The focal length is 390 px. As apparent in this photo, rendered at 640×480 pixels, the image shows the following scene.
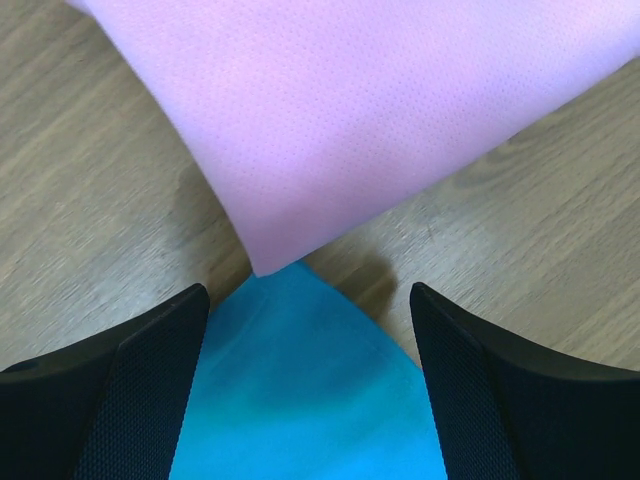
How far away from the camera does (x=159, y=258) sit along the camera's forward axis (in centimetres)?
15.1

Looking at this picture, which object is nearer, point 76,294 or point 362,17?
point 362,17

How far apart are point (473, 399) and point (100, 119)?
151mm

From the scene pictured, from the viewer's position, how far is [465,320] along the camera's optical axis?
0.104m

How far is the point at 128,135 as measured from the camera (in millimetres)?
144

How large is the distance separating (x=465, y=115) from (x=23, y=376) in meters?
0.111

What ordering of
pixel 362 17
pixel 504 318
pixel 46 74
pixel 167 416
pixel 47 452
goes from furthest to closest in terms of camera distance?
1. pixel 504 318
2. pixel 46 74
3. pixel 167 416
4. pixel 362 17
5. pixel 47 452

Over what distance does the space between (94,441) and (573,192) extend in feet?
0.616

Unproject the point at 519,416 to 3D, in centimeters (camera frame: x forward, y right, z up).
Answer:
(6.8, 3.5, -3.1)

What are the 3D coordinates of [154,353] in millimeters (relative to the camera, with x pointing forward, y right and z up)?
(104, -45, -30)

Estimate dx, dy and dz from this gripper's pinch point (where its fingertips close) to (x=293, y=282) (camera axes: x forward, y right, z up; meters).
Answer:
(0.008, -0.006, 0.003)

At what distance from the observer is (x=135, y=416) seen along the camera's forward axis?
94 millimetres

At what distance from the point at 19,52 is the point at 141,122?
4.6 cm

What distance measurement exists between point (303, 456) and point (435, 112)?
0.147m

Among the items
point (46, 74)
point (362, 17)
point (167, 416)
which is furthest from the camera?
point (46, 74)

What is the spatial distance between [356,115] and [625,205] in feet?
0.481

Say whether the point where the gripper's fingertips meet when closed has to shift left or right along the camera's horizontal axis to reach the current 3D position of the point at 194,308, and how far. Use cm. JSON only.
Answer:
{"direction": "left", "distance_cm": 3.8}

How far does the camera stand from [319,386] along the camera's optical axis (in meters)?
0.165

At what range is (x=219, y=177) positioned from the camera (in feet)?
0.305

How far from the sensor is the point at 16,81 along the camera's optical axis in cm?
13.8

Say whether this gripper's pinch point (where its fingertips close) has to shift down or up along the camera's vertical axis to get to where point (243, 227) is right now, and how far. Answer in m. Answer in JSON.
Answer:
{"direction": "up", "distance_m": 0.023}

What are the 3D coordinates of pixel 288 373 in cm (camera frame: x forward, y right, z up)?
(16.2, -1.4, -5.4)

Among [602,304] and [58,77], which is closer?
[58,77]

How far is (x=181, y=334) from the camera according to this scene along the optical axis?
0.406 feet

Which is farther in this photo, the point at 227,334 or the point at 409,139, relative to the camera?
the point at 227,334

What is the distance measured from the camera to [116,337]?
0.311 ft

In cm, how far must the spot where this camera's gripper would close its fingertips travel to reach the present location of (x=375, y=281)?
3.1
